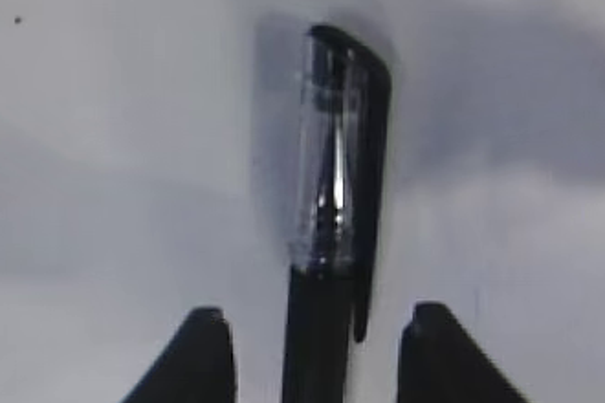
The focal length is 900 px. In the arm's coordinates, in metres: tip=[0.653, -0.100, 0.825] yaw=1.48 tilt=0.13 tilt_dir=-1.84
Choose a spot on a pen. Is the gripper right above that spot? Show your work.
Pen: pixel (347, 77)
Where the gripper would land: (320, 271)
Offset right in the picture ≈ 0.003 m
Offset up in the picture ≈ 0.029 m
Picture right, in the arm's axes = (cos(yaw), sin(yaw)) = (cos(1.48), sin(1.48)) = (0.091, 0.996)
Picture up, in the arm's axes = (-sin(yaw), cos(yaw)) = (-0.996, 0.091)
Move = offset right × picture right + offset up × picture up = 0.003 × (0.091, 0.996) + 0.029 × (-0.996, 0.091) = (-0.029, 0.006) m
New position = tip + move = (0.653, -0.100) + (-0.029, 0.006) = (0.624, -0.094) m
Length of the move = √((-0.029)² + 0.006²) = 0.030 m
Lined up (within 0.02 m)? 0.030 ≥ 0.02, so no
